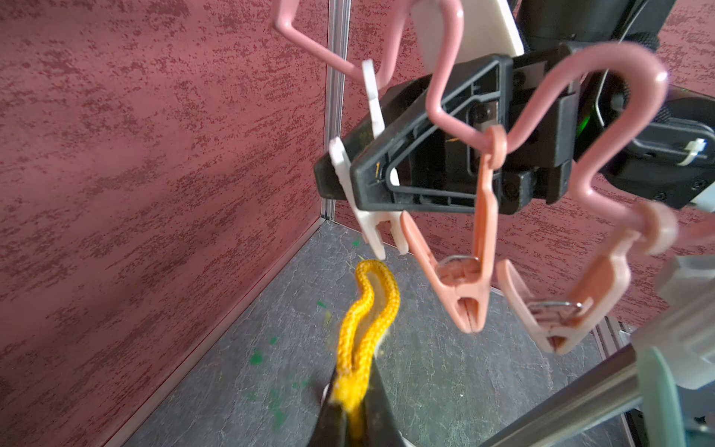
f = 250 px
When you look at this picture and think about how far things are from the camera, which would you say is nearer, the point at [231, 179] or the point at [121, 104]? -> the point at [121, 104]
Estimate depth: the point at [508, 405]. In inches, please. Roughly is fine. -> ~18 inches
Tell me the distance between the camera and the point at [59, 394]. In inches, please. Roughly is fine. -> ~11 inches
